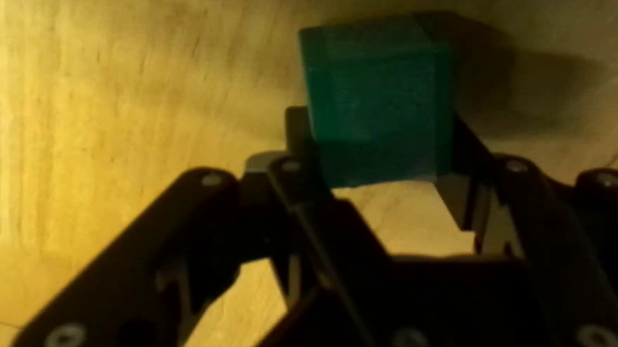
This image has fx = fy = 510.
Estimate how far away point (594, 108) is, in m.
0.18
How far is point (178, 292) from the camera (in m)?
0.10
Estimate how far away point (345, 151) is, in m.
0.14
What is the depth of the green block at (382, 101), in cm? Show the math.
Physical size ~ 3.9 cm
Opposite edges: (308, 110), (453, 94)
Size in pixels = sqrt((453 - 308)**2 + (110 - 94)**2) = 146 px
Depth = focal length * physical size / size in pixels = 510 * 3.9 / 146 = 13.6 cm
